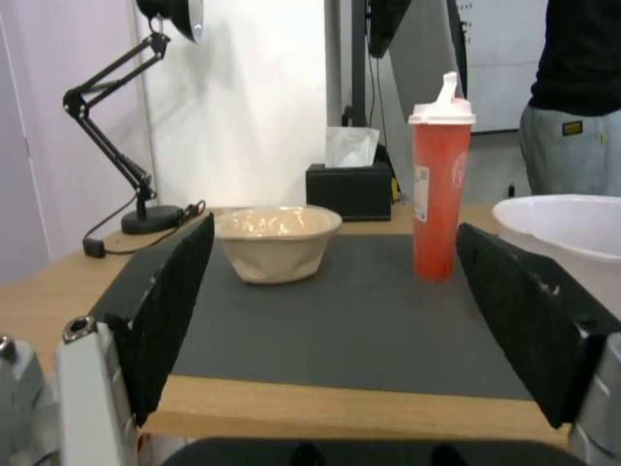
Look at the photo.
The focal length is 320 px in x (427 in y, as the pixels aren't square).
The camera depth at the surface at (427, 360) is 31.8 cm.
The picture puts the surface at (478, 183) at a depth of 267.0 cm.
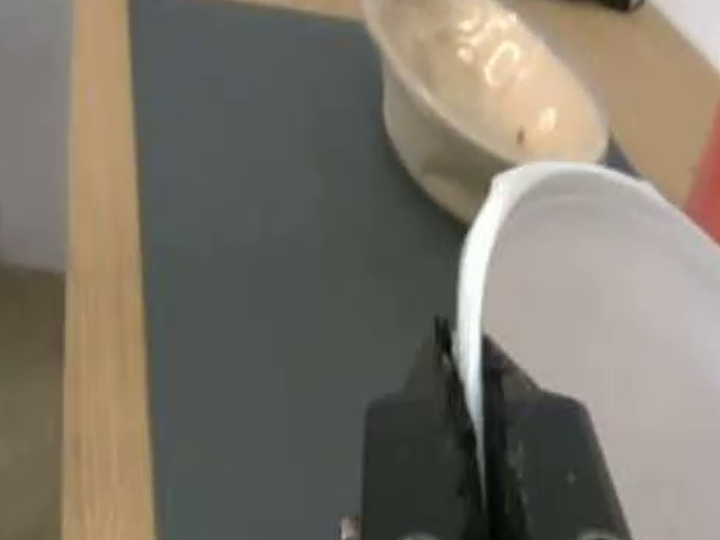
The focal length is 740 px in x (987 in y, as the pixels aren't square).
The camera depth at the surface at (635, 446) is 20.8 cm.
The picture puts the surface at (242, 29) at a depth of 63.5 cm.
